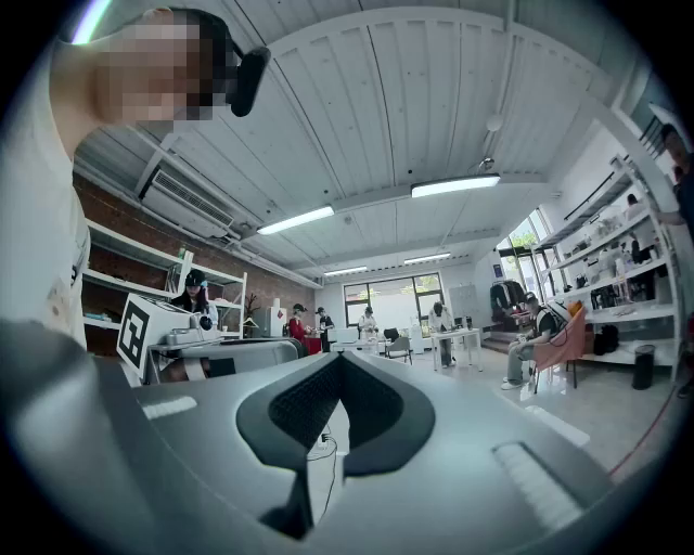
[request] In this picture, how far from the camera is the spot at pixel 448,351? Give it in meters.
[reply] The spot at pixel 448,351 sits about 2.860 m away.
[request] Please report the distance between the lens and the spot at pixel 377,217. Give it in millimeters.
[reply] I'd say 2854 mm.
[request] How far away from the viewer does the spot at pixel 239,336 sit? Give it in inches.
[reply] I'd estimate 88.2 in.
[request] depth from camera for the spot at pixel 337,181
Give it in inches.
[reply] I'd say 79.3 in.
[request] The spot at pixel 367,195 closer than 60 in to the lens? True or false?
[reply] False
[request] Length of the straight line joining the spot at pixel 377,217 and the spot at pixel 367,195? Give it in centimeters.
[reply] Around 72.4 cm, point to point.
